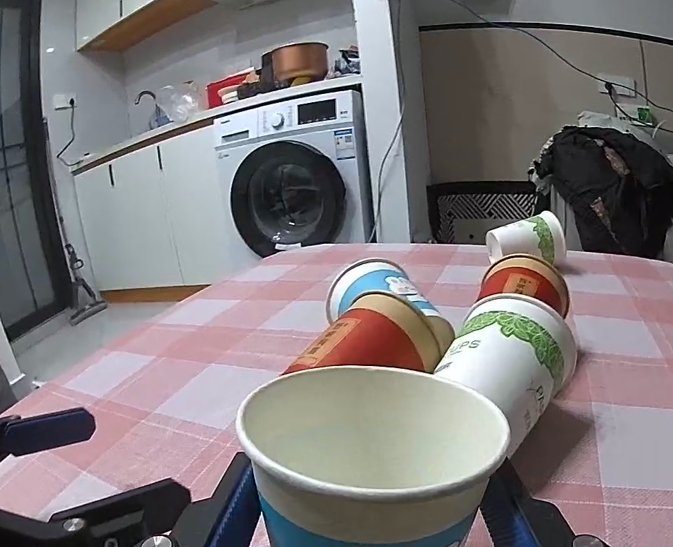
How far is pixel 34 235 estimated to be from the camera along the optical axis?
6.922 ft

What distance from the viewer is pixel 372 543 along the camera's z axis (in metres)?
0.07

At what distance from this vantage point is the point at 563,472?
0.18 metres

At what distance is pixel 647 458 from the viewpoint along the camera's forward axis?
17.5cm

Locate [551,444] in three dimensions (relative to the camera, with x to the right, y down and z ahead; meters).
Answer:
(0.125, 0.095, 0.206)

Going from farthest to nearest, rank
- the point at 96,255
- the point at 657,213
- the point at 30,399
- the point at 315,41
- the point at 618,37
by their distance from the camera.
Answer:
the point at 96,255 → the point at 315,41 → the point at 618,37 → the point at 657,213 → the point at 30,399

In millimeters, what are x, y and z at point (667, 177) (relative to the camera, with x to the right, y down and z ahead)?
(1050, -377, 1047)

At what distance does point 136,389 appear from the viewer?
0.34 m

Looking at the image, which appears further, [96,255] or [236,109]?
[96,255]

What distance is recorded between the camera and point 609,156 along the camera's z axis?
3.498 feet

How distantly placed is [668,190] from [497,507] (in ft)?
4.78

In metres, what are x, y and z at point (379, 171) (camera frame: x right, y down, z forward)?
(0.169, -0.416, 1.679)

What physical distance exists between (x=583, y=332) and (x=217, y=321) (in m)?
0.38

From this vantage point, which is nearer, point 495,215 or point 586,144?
point 586,144

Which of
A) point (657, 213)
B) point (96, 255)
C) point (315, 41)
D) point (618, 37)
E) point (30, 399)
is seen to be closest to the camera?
point (30, 399)

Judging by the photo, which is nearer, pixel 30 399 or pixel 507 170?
pixel 30 399

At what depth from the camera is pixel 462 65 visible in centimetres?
180.9

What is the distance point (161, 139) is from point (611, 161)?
2055 millimetres

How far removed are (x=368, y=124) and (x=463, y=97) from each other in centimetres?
57.3

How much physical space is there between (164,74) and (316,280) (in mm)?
2553

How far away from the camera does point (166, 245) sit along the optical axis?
2258 millimetres

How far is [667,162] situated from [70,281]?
10.236ft

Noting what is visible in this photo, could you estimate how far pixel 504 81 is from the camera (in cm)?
175.7
